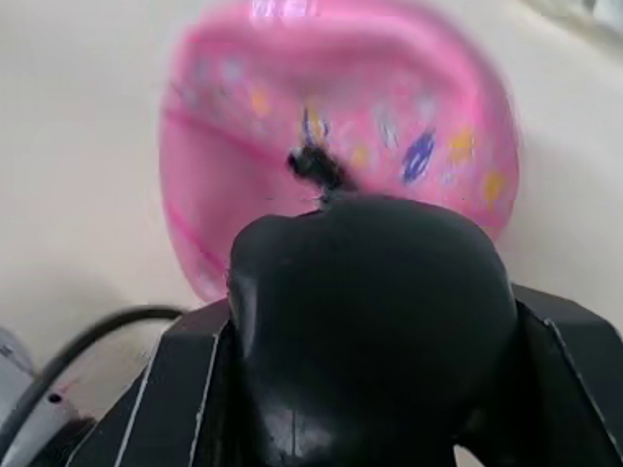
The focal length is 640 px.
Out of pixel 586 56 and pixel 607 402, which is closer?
pixel 607 402

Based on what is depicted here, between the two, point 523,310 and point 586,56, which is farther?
point 586,56

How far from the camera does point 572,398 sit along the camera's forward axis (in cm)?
6.5

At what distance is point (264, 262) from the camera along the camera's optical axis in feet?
0.264

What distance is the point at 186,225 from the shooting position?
284 millimetres

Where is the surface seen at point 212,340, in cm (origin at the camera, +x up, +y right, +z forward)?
(-1.2, -1.1, 7.3)

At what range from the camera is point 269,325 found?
0.074 metres

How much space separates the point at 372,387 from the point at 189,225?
0.224m

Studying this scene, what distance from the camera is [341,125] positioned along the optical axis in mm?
313

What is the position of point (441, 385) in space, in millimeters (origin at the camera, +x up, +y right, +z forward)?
(-17, 14, 70)

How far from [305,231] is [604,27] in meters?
0.495

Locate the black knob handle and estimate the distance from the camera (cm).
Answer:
[369,346], 7.2 cm

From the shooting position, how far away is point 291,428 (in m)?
0.067

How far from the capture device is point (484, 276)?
8.1cm

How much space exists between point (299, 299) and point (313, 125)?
25.0 centimetres

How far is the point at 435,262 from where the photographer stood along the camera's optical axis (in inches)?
3.17

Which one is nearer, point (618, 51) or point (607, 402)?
point (607, 402)

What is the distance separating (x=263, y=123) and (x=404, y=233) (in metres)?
0.238
